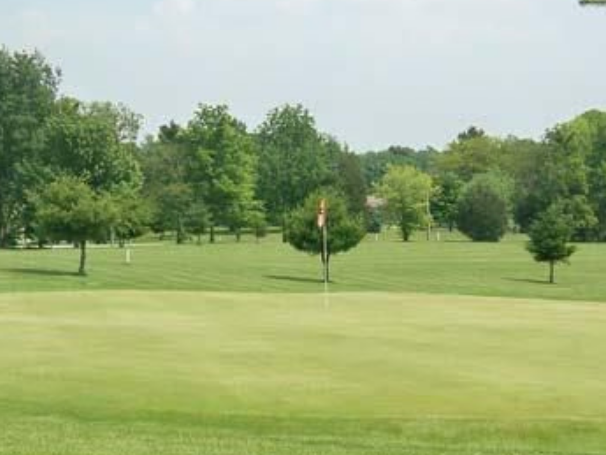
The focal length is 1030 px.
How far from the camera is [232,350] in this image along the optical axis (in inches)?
928

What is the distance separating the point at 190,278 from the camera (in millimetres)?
57768

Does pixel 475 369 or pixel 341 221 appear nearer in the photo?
pixel 475 369

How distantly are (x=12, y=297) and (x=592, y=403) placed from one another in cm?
2656

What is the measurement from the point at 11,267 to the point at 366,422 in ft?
151

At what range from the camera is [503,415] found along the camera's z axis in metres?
16.3

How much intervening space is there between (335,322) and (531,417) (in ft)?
52.5

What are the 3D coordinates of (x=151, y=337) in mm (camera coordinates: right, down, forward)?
(-3832, 2785, 25948)

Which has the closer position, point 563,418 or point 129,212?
point 563,418

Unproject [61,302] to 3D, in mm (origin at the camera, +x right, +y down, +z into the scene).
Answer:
(-8599, 2684, 36544)

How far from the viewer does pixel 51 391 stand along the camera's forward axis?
58.6ft

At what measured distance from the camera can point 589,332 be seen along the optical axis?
98.8 ft

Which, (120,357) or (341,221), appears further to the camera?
(341,221)

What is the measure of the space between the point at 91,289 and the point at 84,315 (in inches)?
651

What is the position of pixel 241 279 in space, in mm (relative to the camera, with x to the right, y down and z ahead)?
(-3493, 2933, 58467)

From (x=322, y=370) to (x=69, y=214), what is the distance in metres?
38.3

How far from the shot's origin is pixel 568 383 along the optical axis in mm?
19408

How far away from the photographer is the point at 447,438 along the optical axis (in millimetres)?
15058

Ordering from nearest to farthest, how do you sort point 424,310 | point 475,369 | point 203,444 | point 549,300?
1. point 203,444
2. point 475,369
3. point 424,310
4. point 549,300

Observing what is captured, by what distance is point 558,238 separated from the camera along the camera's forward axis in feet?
209

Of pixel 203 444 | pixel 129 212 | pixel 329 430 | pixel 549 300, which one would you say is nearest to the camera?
pixel 203 444

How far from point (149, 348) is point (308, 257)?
184 feet

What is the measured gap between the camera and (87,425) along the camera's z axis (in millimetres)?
14865
